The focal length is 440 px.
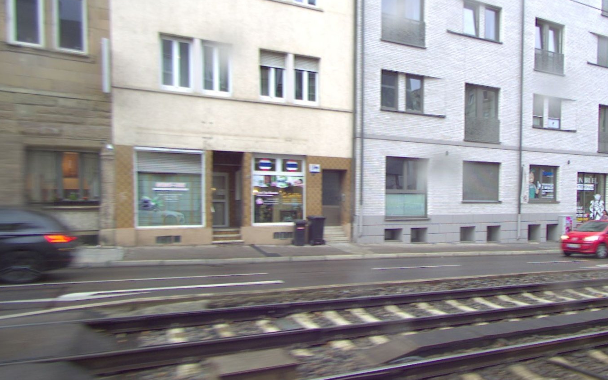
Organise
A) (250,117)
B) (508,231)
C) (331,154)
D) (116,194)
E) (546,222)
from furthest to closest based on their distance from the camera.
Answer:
(546,222) → (508,231) → (331,154) → (250,117) → (116,194)

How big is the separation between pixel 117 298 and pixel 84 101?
231 inches

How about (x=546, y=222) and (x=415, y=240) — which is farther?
(x=546, y=222)

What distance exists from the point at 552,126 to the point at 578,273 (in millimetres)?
13904

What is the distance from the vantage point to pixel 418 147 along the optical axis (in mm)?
18605

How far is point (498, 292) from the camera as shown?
8235mm

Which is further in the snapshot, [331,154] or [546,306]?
[331,154]

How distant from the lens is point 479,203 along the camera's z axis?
1986cm

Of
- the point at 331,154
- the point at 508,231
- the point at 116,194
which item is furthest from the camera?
the point at 508,231

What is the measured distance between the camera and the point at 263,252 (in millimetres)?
13716

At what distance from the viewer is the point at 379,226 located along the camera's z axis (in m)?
17.9

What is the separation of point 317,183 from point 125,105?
682 cm

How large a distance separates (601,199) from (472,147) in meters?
10.0

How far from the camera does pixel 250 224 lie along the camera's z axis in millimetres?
16104

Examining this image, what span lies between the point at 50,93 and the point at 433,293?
12.4 m

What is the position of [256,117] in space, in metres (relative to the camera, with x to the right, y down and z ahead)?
(-1.65, -2.44, 16.29)

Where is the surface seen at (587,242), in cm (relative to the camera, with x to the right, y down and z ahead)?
(1094, 194, 1593)

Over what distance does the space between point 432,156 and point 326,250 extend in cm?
721

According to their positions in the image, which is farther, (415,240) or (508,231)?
(508,231)

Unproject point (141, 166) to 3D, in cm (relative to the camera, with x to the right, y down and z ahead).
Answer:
(-518, -72, 1512)

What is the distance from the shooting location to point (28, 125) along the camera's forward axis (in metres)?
13.9

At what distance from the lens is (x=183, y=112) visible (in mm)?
15429

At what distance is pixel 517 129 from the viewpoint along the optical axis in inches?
812
